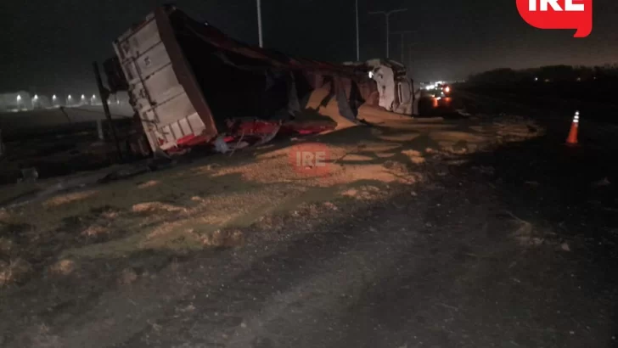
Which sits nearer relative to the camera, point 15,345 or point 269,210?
point 15,345

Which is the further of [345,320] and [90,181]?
[90,181]

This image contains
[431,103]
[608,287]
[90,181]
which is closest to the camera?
[608,287]

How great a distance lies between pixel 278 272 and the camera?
480 centimetres

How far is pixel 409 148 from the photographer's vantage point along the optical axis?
1159 cm

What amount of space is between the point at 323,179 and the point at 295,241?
2.94m

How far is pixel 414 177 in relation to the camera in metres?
8.66

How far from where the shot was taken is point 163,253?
5.29 meters

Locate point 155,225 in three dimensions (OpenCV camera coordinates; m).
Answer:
(-1.99, 0.67, 6.22)

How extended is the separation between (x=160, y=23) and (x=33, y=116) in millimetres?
31984

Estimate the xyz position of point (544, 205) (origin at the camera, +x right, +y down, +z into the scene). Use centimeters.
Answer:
(337, 46, 687)

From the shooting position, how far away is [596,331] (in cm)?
364

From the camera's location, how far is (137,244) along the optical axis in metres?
5.57

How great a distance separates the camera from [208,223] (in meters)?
6.23

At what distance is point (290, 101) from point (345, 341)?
10.1m

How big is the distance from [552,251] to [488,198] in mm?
2202

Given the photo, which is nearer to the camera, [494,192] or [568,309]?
[568,309]

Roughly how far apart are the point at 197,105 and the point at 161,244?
540 centimetres

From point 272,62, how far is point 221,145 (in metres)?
3.01

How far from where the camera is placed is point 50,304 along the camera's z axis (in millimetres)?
4250

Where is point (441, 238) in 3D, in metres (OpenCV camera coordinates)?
(1.56, 0.76, 5.66)

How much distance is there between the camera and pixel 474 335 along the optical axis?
3613mm

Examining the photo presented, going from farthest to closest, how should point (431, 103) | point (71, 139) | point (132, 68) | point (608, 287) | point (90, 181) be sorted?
point (431, 103) → point (71, 139) → point (132, 68) → point (90, 181) → point (608, 287)
